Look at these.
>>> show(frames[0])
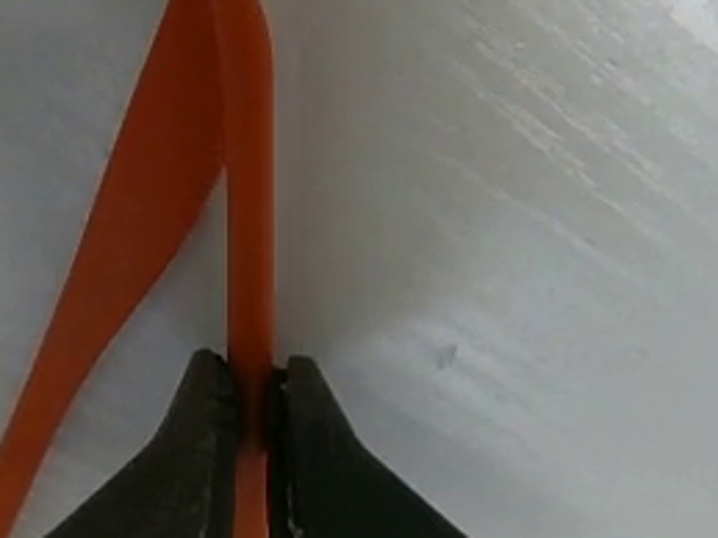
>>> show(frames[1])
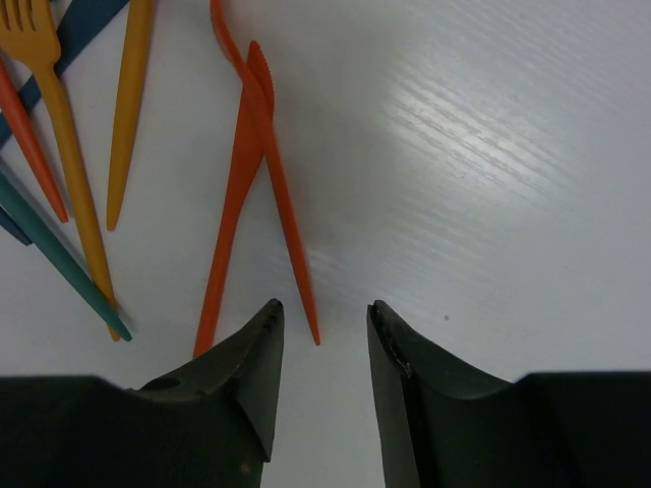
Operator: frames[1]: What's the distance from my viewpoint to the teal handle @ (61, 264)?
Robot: 185 millimetres
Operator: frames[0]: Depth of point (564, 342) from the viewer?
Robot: 150 millimetres
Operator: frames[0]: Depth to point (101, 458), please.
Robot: 162 millimetres
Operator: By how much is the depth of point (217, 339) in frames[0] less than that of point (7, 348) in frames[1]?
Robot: 65 millimetres
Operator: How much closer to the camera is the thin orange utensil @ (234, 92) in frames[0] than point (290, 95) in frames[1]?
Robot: 30 millimetres
